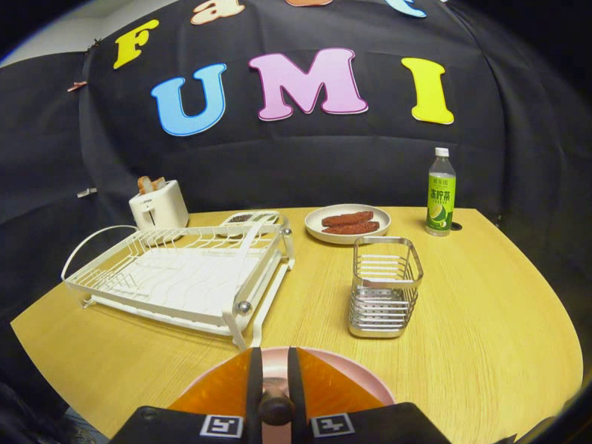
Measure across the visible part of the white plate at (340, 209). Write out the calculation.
Physical size ≈ 19.5 cm
Opposite edges: (305, 224), (390, 224)
Size in pixels = 390 - 305 = 85 px
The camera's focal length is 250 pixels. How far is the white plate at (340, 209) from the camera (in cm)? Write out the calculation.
Depth = focal length · physical size / size in pixels = 250 · 19.5 / 85 = 57.4 cm
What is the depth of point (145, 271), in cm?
48.2
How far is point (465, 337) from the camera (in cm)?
21.4
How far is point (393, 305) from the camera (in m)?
0.27
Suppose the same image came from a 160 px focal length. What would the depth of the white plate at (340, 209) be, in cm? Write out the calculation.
Depth = focal length · physical size / size in pixels = 160 · 19.5 / 85 = 36.7 cm
